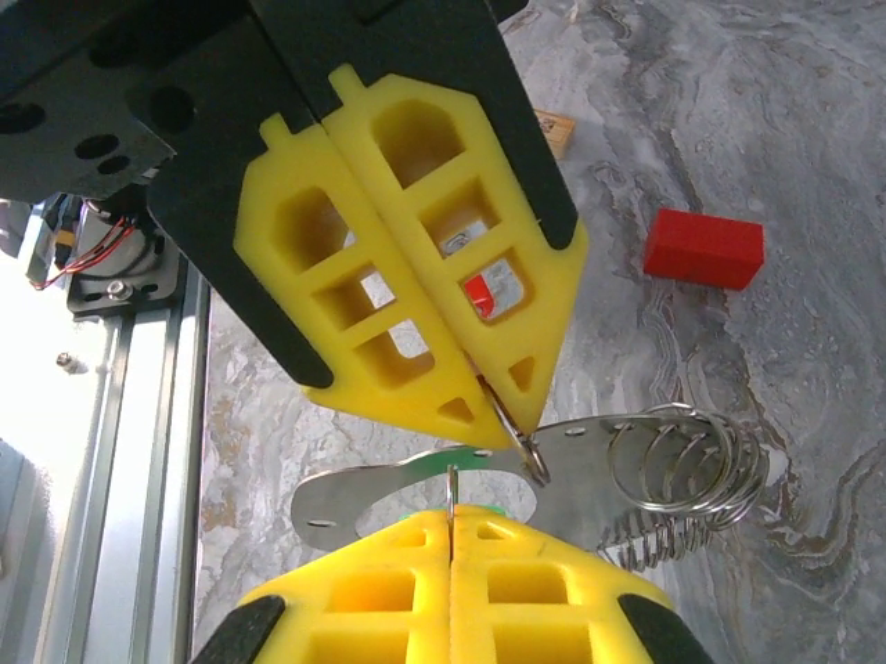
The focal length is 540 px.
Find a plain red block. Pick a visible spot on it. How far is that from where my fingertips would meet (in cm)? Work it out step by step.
Where the fingertips would meet: at (451, 537), depth: about 9.3 cm
Plain red block: at (703, 249), depth: about 30.8 cm
Ahead = object depth - fingertip depth = 30.8 - 9.3 = 21.5 cm
Right of the fingertips: about 14.7 cm
Down from the fingertips: about -8.3 cm
Distance = sqrt(ahead^2 + right^2 + down^2) = sqrt(21.5^2 + 14.7^2 + (-8.3)^2) = 27.3 cm
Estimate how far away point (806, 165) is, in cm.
37.7
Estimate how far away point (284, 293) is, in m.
0.08
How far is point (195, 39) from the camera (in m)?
0.07
